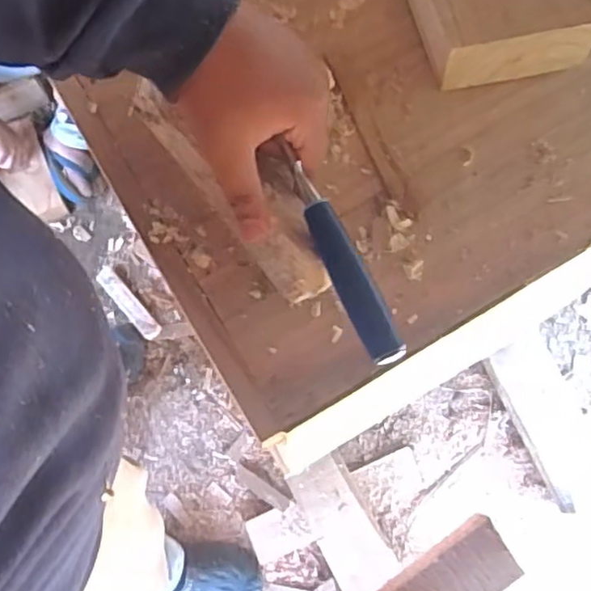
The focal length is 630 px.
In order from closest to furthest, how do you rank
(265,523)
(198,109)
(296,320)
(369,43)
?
(198,109) < (296,320) < (369,43) < (265,523)

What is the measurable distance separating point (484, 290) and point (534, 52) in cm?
18.4

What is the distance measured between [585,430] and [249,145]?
115.8cm

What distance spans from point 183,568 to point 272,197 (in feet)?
3.096

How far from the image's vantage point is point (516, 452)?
4.231ft

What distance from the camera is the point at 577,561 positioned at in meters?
1.201

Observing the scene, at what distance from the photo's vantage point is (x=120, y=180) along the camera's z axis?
46.9 cm

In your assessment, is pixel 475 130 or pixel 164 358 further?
pixel 164 358

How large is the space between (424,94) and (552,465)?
101.6 centimetres

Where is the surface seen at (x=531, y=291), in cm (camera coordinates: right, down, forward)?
(49.4, -0.8, 132.3)

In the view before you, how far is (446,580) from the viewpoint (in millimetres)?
353

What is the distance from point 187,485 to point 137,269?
0.478m

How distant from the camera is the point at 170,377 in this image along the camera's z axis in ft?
4.429

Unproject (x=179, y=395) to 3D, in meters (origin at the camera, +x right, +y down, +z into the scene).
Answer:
(-0.245, 0.212, 1.339)

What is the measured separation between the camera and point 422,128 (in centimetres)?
48.5

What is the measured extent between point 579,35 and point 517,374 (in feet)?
3.230

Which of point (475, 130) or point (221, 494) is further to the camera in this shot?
point (221, 494)

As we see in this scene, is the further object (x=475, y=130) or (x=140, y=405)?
(x=140, y=405)

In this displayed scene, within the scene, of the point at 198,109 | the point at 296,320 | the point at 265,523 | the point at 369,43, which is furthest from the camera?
the point at 265,523

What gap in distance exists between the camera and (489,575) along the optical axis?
1.155ft

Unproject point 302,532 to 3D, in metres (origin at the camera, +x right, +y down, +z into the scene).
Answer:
(0.014, 0.462, 1.234)

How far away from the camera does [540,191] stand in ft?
1.551

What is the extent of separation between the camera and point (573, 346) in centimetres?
136.9
